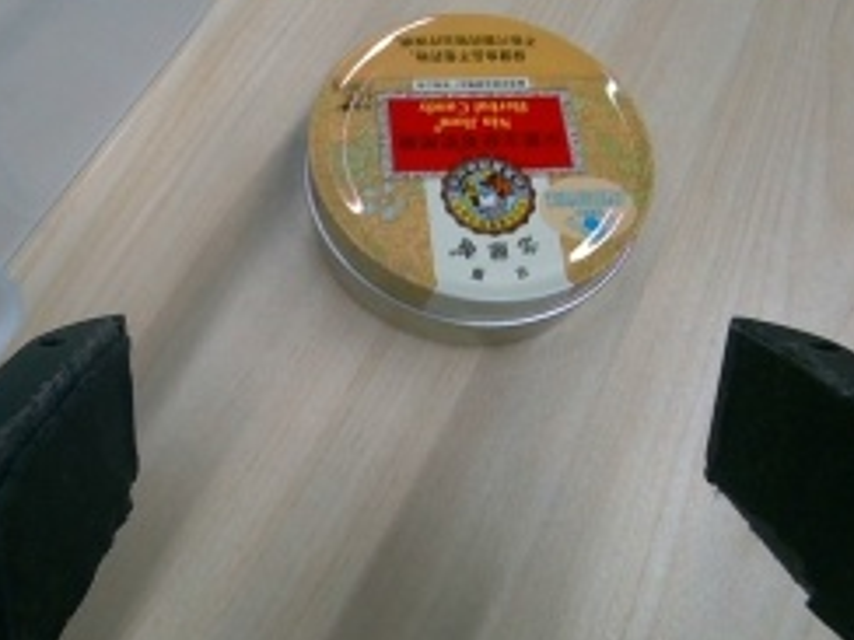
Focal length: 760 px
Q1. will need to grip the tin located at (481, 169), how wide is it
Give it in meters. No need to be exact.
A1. 0.07 meters.

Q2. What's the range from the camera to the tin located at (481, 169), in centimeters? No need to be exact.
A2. 15 centimeters.

